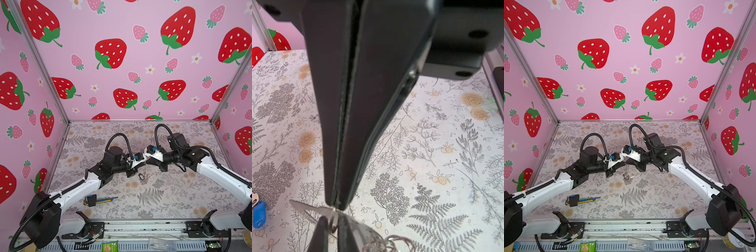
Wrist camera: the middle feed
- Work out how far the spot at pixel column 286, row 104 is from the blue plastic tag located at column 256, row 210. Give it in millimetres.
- That's roughly 262 millimetres.
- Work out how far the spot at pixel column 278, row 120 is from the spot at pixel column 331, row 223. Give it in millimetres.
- That's roughly 378 millimetres.
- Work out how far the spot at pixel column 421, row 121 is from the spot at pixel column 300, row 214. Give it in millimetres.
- That's roughly 284 millimetres.
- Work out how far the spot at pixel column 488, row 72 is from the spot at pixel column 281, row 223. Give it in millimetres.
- That's roughly 524 millimetres.
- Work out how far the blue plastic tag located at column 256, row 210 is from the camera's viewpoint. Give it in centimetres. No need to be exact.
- It's about 26 centimetres away.
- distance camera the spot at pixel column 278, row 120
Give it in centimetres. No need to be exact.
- It's about 39 centimetres away.
